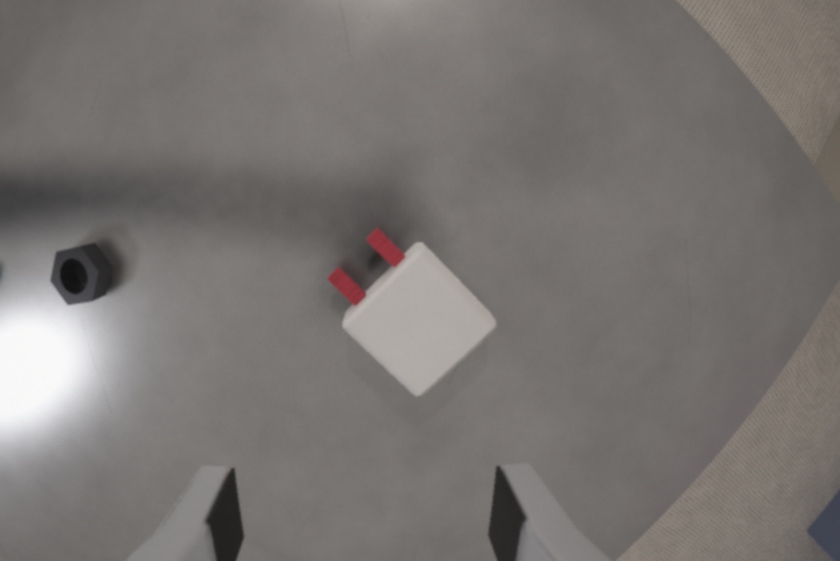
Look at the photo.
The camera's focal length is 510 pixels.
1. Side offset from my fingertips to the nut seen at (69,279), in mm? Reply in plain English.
To line the gripper up with the nut seen at (69,279), it needs to move 141 millimeters to the left.
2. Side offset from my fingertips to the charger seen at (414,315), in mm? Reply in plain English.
To line the gripper up with the charger seen at (414,315), it needs to move 19 millimeters to the right.
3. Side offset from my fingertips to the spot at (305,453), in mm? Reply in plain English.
To line the gripper up with the spot at (305,453), it needs to move 28 millimeters to the left.
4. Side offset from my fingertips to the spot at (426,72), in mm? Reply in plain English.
To line the gripper up with the spot at (426,72), it needs to move 26 millimeters to the right.
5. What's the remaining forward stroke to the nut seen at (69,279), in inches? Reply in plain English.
The forward distance from the fingertips along the gripper's pointing direction to the nut seen at (69,279) is 4.2 inches.
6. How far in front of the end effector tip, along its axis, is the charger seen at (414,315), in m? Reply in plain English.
The remaining forward travel before the fingers are even with the charger seen at (414,315) is 0.081 meters.
